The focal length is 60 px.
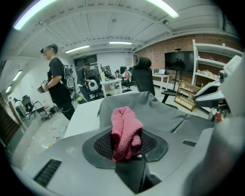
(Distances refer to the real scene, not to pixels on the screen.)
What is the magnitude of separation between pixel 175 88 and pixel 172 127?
294.8 centimetres

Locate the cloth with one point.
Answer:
(125, 130)

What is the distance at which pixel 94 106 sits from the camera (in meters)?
0.424

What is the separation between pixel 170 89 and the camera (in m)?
2.375

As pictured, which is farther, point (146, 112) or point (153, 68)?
point (153, 68)

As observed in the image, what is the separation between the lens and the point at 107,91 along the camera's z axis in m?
2.571

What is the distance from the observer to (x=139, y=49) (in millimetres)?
3435

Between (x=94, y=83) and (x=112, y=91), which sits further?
(x=112, y=91)

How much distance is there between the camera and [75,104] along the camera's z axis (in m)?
2.125

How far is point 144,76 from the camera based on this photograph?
66.0 centimetres

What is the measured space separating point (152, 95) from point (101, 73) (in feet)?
4.893

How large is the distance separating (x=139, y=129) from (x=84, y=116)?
15.14 inches

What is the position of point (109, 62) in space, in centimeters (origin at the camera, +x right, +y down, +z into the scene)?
(-115.6, -286.7, 417.9)

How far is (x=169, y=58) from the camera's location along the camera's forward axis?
5.598 feet

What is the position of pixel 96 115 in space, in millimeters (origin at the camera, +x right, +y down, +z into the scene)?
(-169, 108, 331)

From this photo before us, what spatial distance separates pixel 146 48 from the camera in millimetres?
2948

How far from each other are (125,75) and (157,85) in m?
2.046

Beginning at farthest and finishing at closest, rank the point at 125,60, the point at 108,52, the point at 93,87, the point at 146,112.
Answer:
1. the point at 125,60
2. the point at 108,52
3. the point at 93,87
4. the point at 146,112

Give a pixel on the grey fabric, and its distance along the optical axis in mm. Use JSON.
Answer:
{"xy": [164, 111], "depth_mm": 202}
